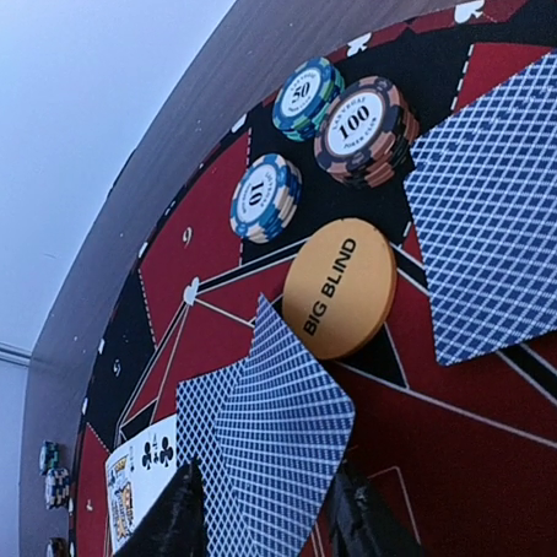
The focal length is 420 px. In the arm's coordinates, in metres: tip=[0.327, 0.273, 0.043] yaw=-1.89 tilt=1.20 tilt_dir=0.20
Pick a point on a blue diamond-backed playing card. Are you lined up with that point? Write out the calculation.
Blue diamond-backed playing card: at (526, 189)
Where the gripper would land if lowered vertically: (310, 480)
Gap right in the picture ≈ 0.070 m
Gap up in the picture ≈ 0.062 m
Picture right, in the arm's axes = (cos(yaw), sin(yaw)) = (cos(-1.89), sin(-1.89)) = (-0.314, -0.949)
Picture up, in the arm's axes = (-sin(yaw), cos(yaw)) = (0.949, -0.314)
Move = gap right × picture right + gap up × picture up = 0.070 × (-0.314, -0.949) + 0.062 × (0.949, -0.314) = (0.037, -0.086) m
Goal = tip + move = (0.327, 0.273) + (0.037, -0.086) = (0.364, 0.187) m
Length of the move = √(0.037² + (-0.086)²) = 0.094 m
Lined up (within 0.02 m)? 0.094 ≥ 0.02, so no
